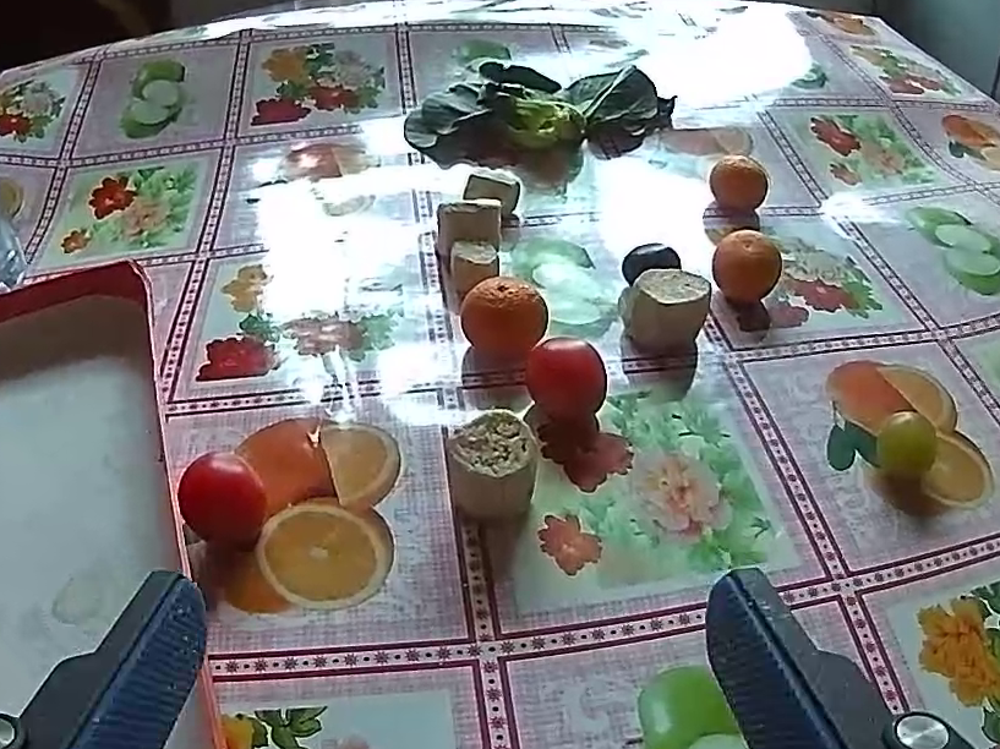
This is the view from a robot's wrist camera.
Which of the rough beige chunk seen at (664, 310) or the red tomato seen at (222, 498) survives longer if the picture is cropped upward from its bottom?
the rough beige chunk
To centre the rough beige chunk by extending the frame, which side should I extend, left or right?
right
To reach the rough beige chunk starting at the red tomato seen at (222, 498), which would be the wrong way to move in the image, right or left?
left
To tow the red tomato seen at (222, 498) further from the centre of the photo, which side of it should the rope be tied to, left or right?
left
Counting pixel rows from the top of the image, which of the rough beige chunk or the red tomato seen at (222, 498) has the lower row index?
the rough beige chunk
